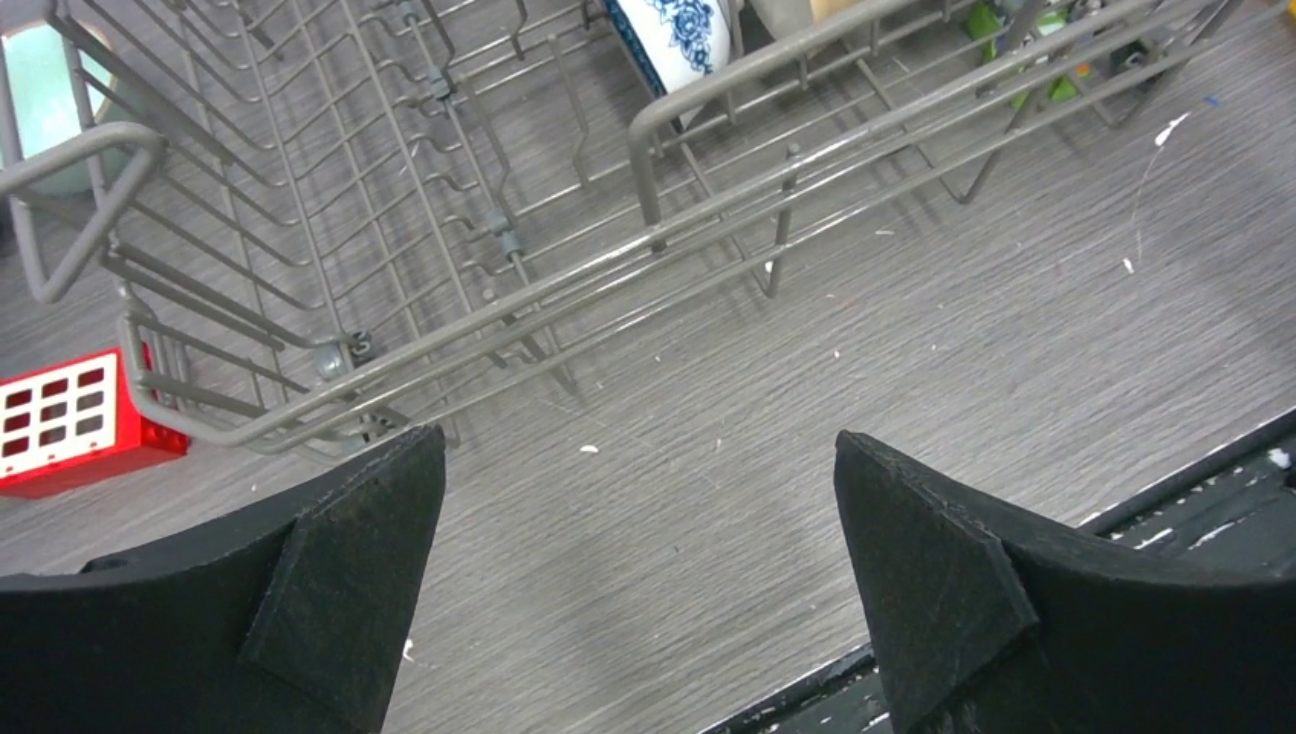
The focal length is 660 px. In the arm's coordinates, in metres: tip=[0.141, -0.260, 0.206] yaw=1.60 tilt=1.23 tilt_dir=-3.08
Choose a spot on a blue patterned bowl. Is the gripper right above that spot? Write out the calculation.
Blue patterned bowl: pixel (673, 31)
Spot straight below the gripper: (678, 540)
Gap right in the image ≈ 0.007 m
Gap up in the image ≈ 0.206 m
Image right, in the arm's axes = (cos(yaw), sin(yaw)) = (cos(1.60), sin(1.60)) = (-0.029, 1.000)
Image up, in the arm's axes = (-sin(yaw), cos(yaw)) = (-1.000, -0.029)
Move = gap right · image right + gap up · image up = 0.007 · (-0.029, 1.000) + 0.206 · (-1.000, -0.029) = (-0.206, 0.001) m
Goal = tip + move = (0.141, -0.260) + (-0.206, 0.001) = (-0.065, -0.259) m
Length of the move = √((-0.206)² + 0.001²) = 0.206 m
Lined up (within 0.02 m)? 0.206 ≥ 0.02, so no
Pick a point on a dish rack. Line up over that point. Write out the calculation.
Dish rack: pixel (312, 240)
Spot straight below the gripper: (678, 540)
Gap right in the image ≈ -0.218 m
Gap up in the image ≈ 0.177 m
Image right, in the arm's axes = (cos(yaw), sin(yaw)) = (cos(1.60), sin(1.60)) = (-0.029, 1.000)
Image up, in the arm's axes = (-sin(yaw), cos(yaw)) = (-1.000, -0.029)
Move = gap right · image right + gap up · image up = -0.218 · (-0.029, 1.000) + 0.177 · (-1.000, -0.029) = (-0.171, -0.223) m
Goal = tip + move = (0.141, -0.260) + (-0.171, -0.223) = (-0.030, -0.483) m
Length of the move = √((-0.171)² + (-0.223)²) = 0.281 m
Already lined up (within 0.02 m)? 0.281 ≥ 0.02, so no
